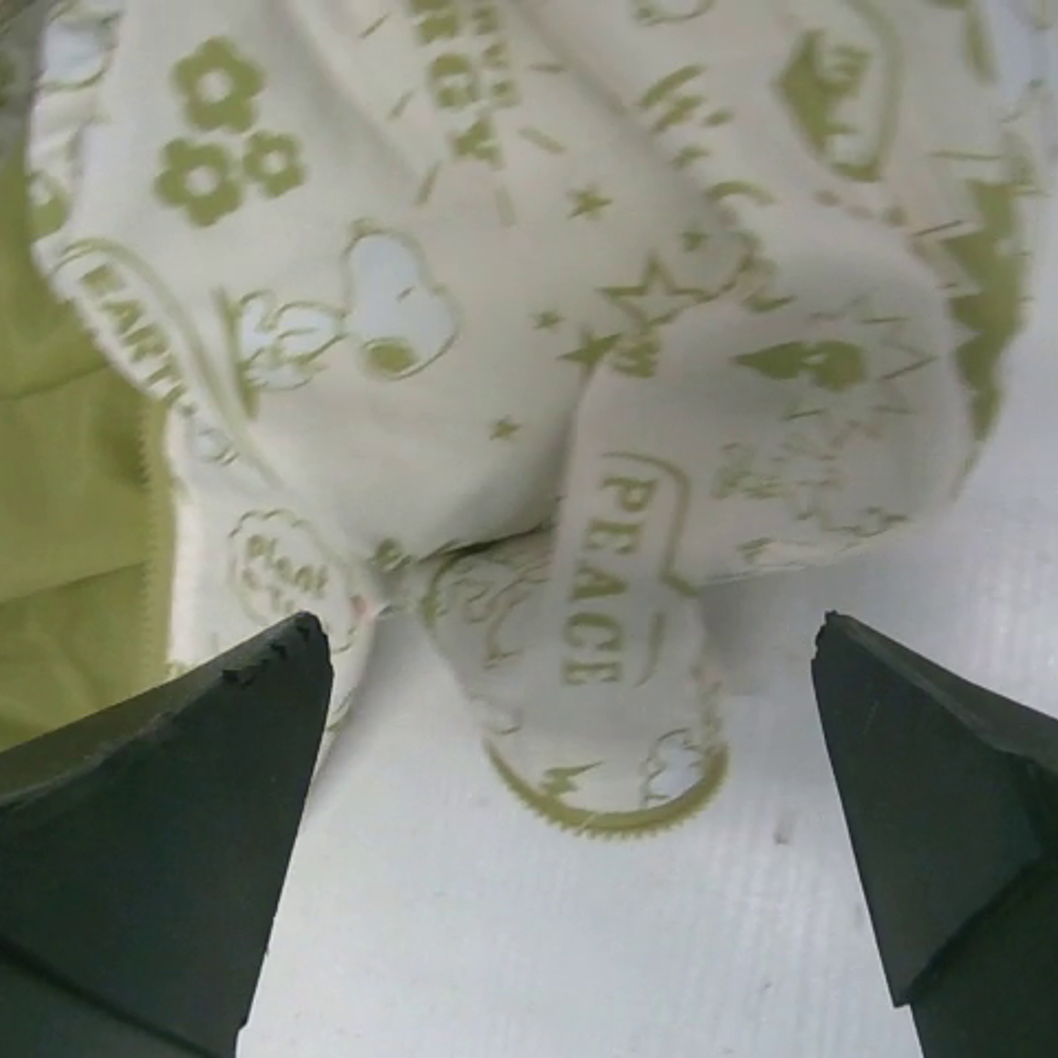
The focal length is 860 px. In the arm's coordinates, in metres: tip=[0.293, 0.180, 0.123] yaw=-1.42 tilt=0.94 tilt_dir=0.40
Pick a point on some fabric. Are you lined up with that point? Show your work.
Fabric: pixel (549, 318)
Spot straight below the gripper: (625, 621)
Error right in the image ≈ -0.019 m
Error up in the image ≈ 0.067 m
Image right, in the arm's axes = (cos(yaw), sin(yaw)) = (cos(-1.42), sin(-1.42)) = (0.150, -0.989)
Image up, in the arm's axes = (-sin(yaw), cos(yaw)) = (0.989, 0.150)
Move = error right × image right + error up × image up = -0.019 × (0.150, -0.989) + 0.067 × (0.989, 0.150) = (0.063, 0.029) m
New position = tip + move = (0.293, 0.180) + (0.063, 0.029) = (0.356, 0.209) m
Length of the move = √(0.063² + 0.029²) = 0.069 m
Lined up (within 0.02 m)? 0.069 ≥ 0.02, so no
